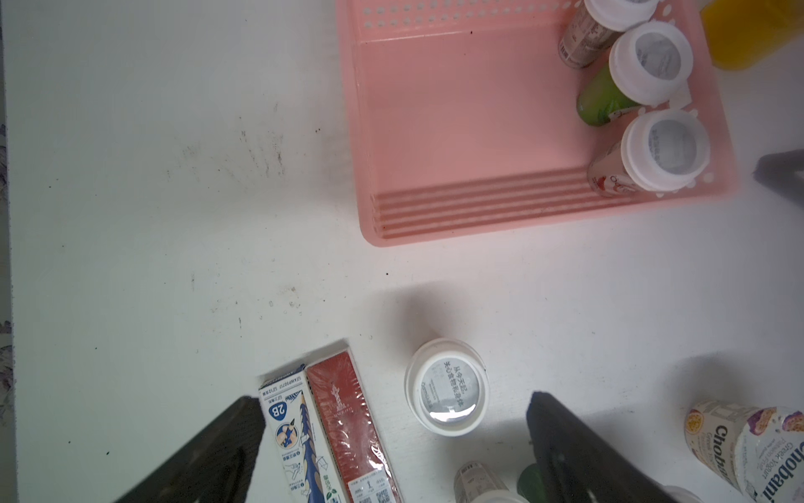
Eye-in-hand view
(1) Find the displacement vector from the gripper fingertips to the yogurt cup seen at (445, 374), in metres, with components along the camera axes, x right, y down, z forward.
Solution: (0.040, 0.047, 0.137)
